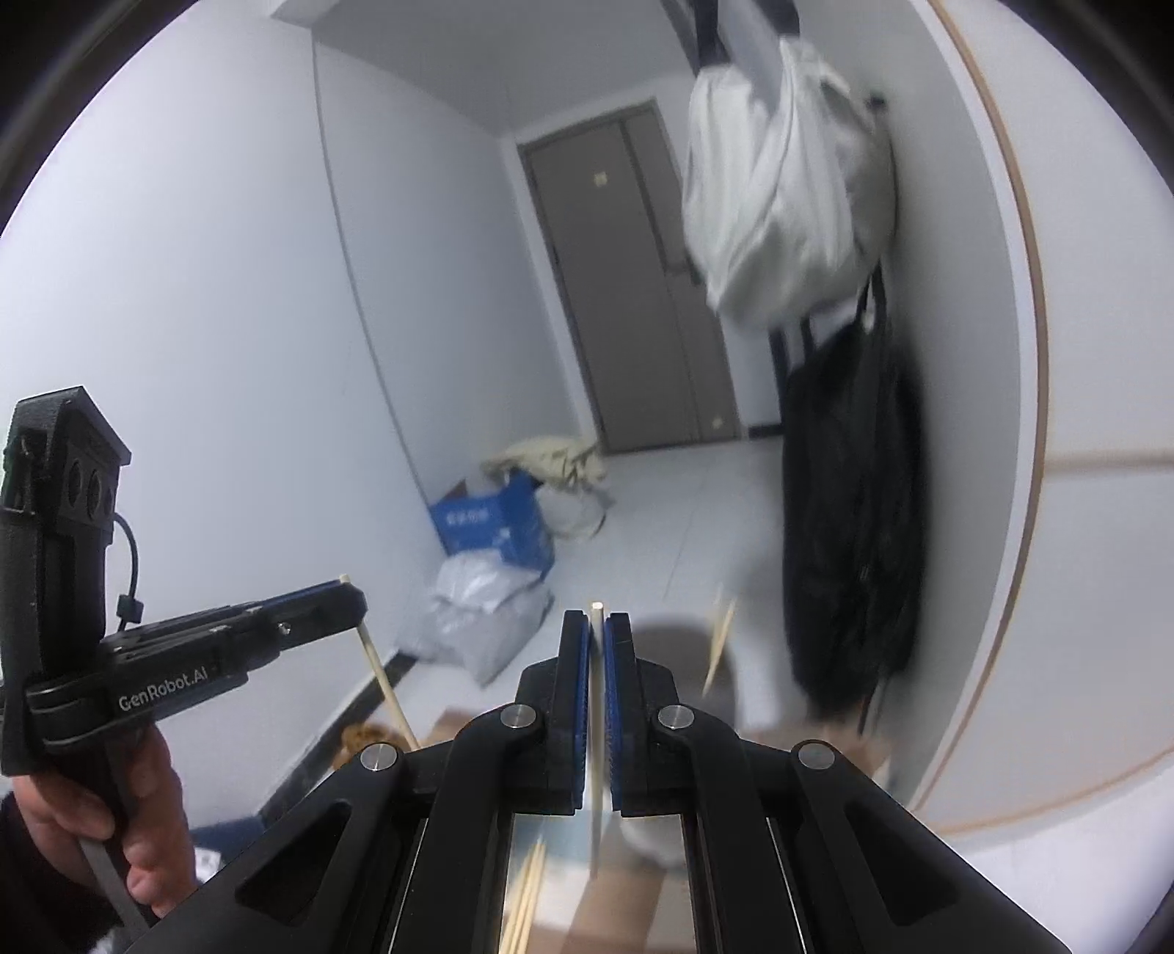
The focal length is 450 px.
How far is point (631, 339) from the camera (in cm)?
215.6
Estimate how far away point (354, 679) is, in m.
0.975
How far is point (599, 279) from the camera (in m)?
2.059
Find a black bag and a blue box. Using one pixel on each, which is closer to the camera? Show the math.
Black bag: pixel (853, 508), depth ≈ 36.0 cm
Blue box: pixel (503, 521), depth ≈ 127.8 cm
Depths: 36.0 < 127.8
Answer: black bag
